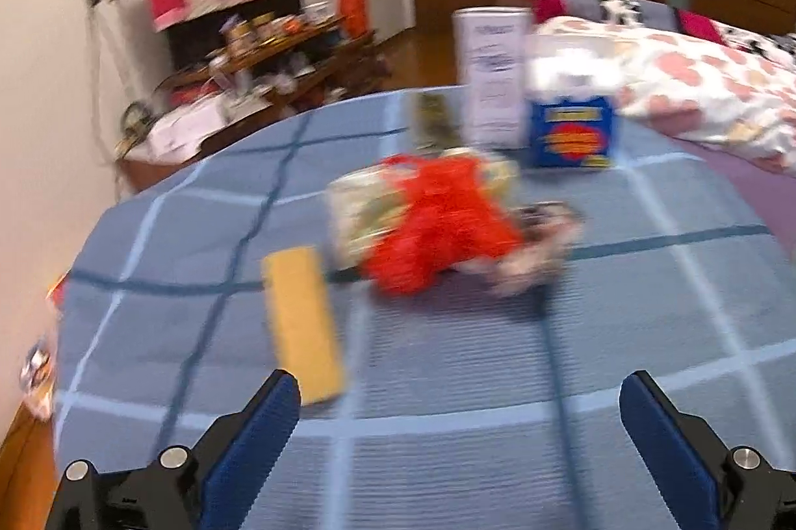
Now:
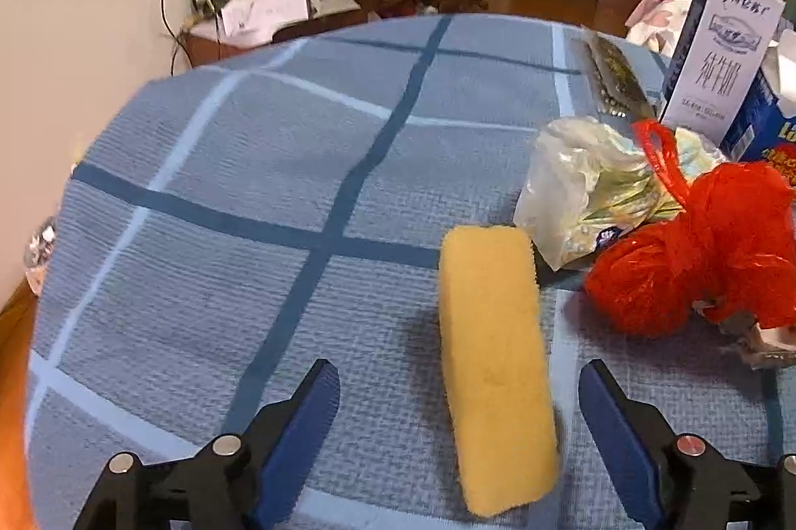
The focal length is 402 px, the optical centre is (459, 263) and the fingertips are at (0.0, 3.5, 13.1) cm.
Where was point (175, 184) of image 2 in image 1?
[135, 273]
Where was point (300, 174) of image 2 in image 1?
[209, 251]
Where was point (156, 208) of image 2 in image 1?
[126, 289]
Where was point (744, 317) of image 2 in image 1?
[480, 262]
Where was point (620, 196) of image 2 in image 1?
[396, 210]
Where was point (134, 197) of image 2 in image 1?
[112, 285]
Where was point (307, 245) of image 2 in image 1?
[216, 292]
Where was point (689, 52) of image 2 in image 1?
[470, 84]
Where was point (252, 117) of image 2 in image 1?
[176, 222]
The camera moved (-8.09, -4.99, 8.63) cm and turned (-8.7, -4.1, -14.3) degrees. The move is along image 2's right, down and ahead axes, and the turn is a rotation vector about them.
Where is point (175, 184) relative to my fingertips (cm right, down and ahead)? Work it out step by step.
In image 1: (135, 273)
Lens distortion: too large to triangulate
Depth ≈ 16.8 cm
Right of the camera ≈ -14.8 cm
Down from the camera ≈ -4.1 cm
From the fingertips = (right, down, depth) − fingertips = (-14.8, -4.1, 16.8) − (0.0, 3.5, 13.1) = (-14.8, -7.6, 3.7) cm
If I closed now, would that point be between the fingertips? no
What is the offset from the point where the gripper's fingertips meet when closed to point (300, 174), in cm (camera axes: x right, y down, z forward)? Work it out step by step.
In image 1: (209, 251)
Lens distortion: too large to triangulate
Depth ≈ 18.8 cm
Right of the camera ≈ -8.0 cm
Down from the camera ≈ -4.5 cm
From the fingertips = (right, down, depth) − fingertips = (-8.0, -4.5, 18.8) − (0.0, 3.5, 13.1) = (-8.0, -8.0, 5.7) cm
If I closed now, would that point be between the fingertips? no
